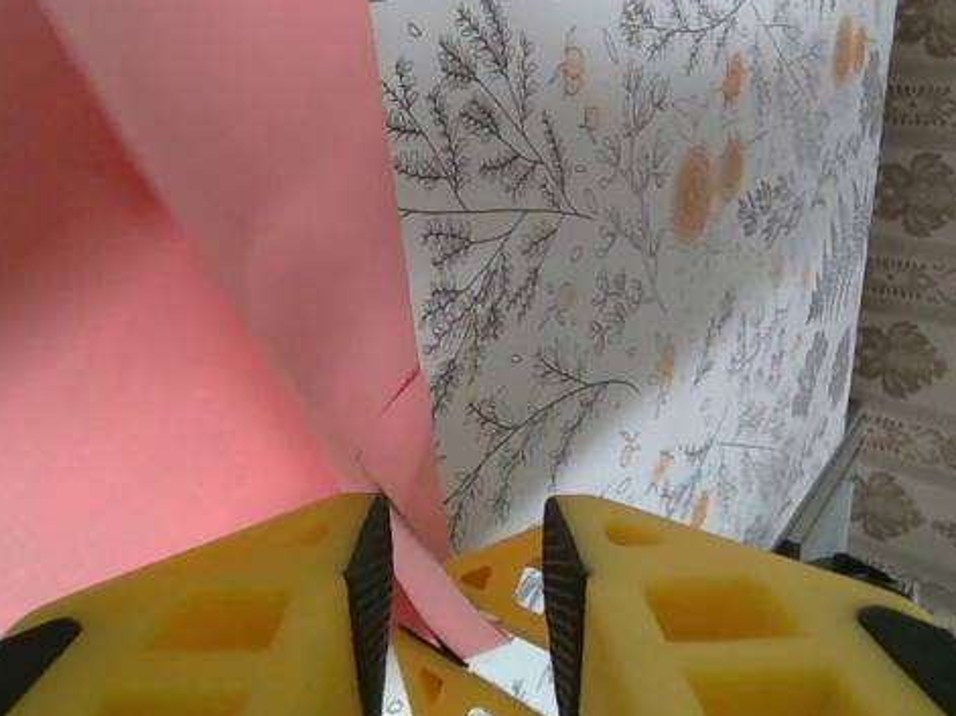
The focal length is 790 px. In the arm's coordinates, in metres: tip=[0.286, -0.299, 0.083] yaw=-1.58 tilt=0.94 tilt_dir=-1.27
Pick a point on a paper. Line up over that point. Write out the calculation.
Paper: at (104, 262)
Where the gripper would land: (155, 400)
Error right in the picture ~ -0.007 m
Error up in the picture ~ 0.026 m
Picture right, in the arm's axes = (cos(yaw), sin(yaw)) = (cos(-1.58), sin(-1.58)) = (-0.009, -1.000)
Picture up, in the arm's axes = (-sin(yaw), cos(yaw)) = (1.000, -0.009)
Move = error right * picture right + error up * picture up = -0.007 * (-0.009, -1.000) + 0.026 * (1.000, -0.009) = (0.026, 0.007) m
Target = tip + move = (0.286, -0.299) + (0.026, 0.007) = (0.312, -0.292) m
Distance to move = sqrt(0.026**2 + 0.007**2) = 0.027 m
Already lined up (within 0.02 m)? 0.027 >= 0.02, so no
